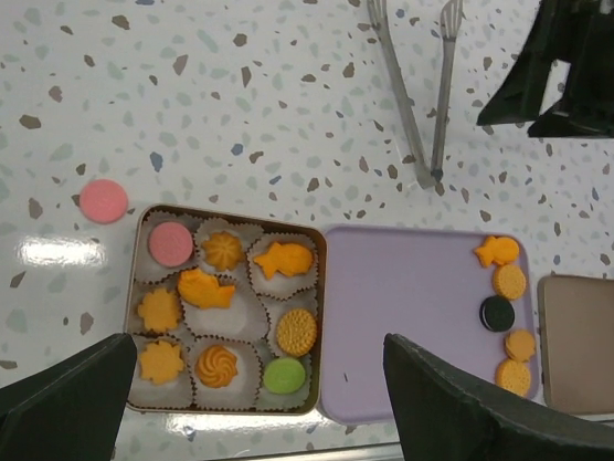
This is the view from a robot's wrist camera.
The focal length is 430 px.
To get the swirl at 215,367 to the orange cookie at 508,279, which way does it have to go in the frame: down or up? up
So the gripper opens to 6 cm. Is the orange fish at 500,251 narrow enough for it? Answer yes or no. yes
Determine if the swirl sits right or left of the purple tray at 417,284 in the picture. left
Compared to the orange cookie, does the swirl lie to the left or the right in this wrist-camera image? left
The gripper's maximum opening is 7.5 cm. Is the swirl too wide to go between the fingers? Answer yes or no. no
